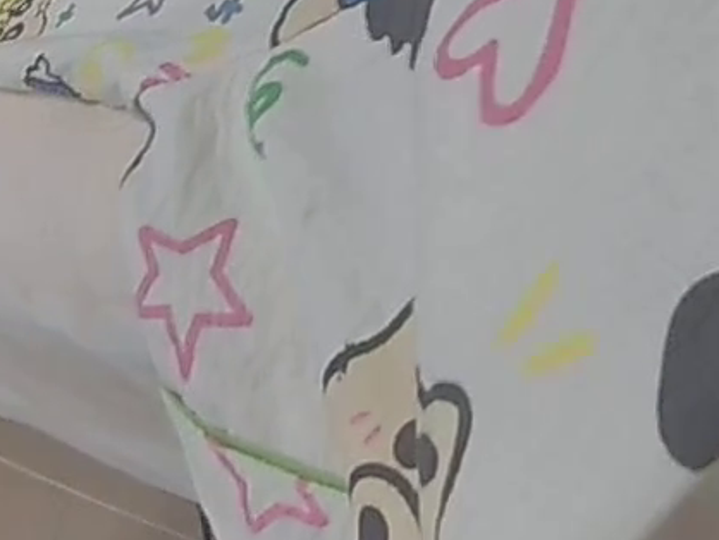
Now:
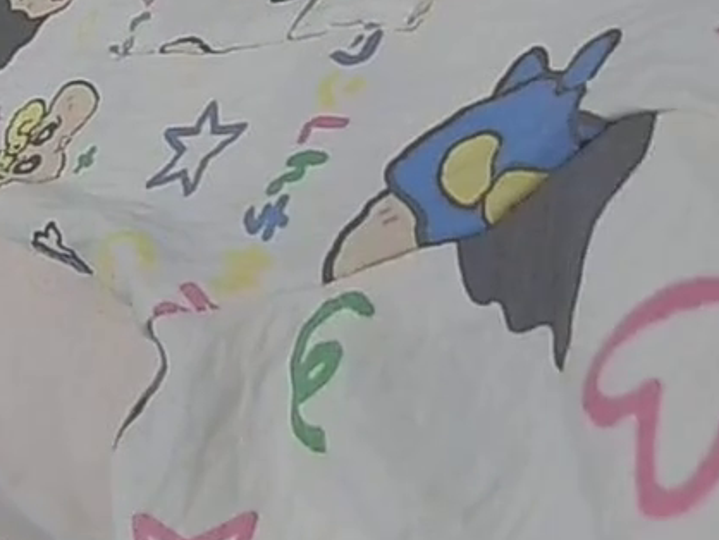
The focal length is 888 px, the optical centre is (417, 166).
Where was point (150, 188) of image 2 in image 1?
[122, 18]
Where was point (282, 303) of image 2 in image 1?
[241, 66]
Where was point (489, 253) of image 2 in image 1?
[385, 0]
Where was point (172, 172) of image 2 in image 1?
[140, 3]
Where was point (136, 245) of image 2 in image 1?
[118, 47]
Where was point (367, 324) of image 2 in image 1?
[302, 70]
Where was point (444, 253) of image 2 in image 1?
[357, 10]
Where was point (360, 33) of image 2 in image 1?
out of view
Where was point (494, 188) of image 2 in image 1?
out of view
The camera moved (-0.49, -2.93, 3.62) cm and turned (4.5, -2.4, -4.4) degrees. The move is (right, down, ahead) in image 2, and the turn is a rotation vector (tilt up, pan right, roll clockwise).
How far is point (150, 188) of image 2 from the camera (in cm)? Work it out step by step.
Match in image 1: (122, 18)
Lens distortion: too large to triangulate
Estimated depth ~ 18.5 cm
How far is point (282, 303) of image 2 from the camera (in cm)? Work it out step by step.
Match in image 1: (241, 66)
Lens distortion: small
Without the rotation = (241, 66) rotated by (-4.5, 2.4, 4.4) degrees = (286, 125)
Disparity in y = 125 - 303 = -178 px
Pixels from centre = 125 - 166 = -41 px
Depth = (focal length * move down - pixels from centre * move ahead) / disparity = (888 * (-2.93) - (-41) * 3.62) / (-178) = (-2601.84 - (-148.42)) / (-178) = -2453.42 / (-178) = 13.8 cm
